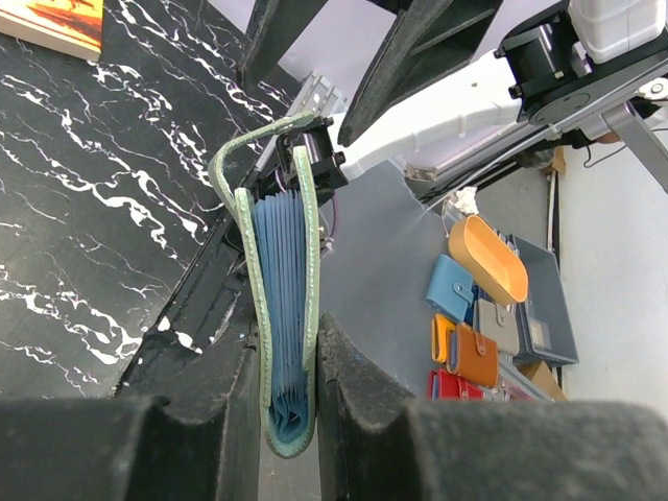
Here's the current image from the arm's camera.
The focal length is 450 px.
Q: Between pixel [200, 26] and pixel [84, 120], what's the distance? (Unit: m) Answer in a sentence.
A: It comes to 0.262 m.
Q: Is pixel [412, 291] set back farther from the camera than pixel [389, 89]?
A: yes
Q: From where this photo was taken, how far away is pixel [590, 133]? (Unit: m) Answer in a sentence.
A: I'd say 0.699 m.
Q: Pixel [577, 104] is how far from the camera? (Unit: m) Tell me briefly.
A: About 0.514 m from the camera.
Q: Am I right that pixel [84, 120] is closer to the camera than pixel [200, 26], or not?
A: yes
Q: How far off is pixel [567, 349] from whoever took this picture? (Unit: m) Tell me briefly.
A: About 2.405 m.
